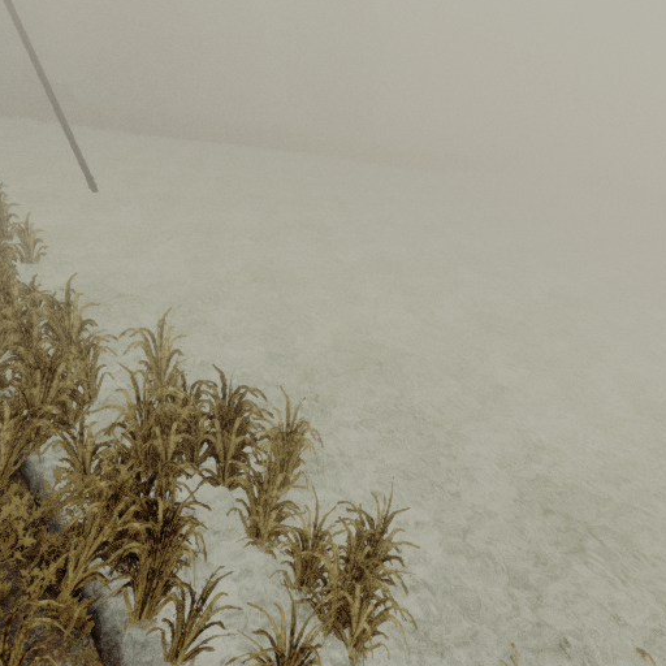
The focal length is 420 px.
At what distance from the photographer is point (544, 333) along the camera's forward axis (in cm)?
1399

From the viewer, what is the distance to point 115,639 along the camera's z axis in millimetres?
4167

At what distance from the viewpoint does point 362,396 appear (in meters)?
9.08

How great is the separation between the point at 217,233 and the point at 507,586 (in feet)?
52.6

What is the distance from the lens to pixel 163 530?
14.2 feet

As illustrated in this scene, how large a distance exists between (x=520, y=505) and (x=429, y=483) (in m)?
1.56

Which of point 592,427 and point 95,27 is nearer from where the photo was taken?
point 592,427

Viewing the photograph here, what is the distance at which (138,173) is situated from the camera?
25.9 m

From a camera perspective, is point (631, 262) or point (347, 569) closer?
point (347, 569)

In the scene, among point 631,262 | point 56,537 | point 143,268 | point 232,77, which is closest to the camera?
point 56,537

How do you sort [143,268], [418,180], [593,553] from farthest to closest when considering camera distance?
[418,180] > [143,268] > [593,553]

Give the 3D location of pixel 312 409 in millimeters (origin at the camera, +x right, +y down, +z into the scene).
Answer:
(-414, 1545, 8384)

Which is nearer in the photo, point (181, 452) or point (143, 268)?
point (181, 452)

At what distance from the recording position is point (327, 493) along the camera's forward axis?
6.55 meters

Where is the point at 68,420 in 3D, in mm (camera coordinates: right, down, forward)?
(-4187, 1390, 6486)

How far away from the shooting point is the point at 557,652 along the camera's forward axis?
5.00 meters

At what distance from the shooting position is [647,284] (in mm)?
21559

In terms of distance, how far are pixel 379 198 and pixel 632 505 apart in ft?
86.5

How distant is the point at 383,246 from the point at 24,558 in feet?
59.2

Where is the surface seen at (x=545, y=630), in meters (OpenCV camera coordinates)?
(2.70, 3.78, 5.22)

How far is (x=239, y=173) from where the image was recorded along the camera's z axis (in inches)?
1200
